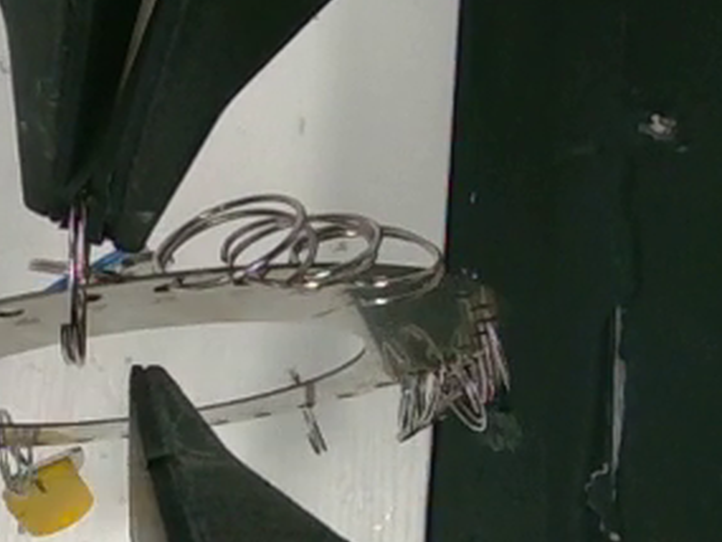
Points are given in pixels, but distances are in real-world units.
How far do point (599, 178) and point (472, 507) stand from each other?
0.13m

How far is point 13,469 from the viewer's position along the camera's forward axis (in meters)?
0.38

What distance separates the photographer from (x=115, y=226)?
145mm

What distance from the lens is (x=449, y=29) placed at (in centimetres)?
44.9

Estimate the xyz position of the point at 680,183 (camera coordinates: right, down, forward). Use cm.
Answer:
(11.3, -3.2, 44.2)

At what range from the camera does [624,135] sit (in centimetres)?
44.3

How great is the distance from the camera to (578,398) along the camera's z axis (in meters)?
0.42

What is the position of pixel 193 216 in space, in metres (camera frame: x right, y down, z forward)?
(-0.065, -0.021, 0.420)

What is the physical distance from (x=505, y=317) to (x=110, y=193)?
29.6 centimetres

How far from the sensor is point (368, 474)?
0.41 metres

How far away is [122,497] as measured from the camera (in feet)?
1.28

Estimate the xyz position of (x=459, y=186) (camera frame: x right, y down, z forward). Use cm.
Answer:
(3.5, -3.2, 43.3)

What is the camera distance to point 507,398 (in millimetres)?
415

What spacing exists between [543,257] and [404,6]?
0.11 m

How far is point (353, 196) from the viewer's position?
42.9 centimetres

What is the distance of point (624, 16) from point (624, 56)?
17 millimetres
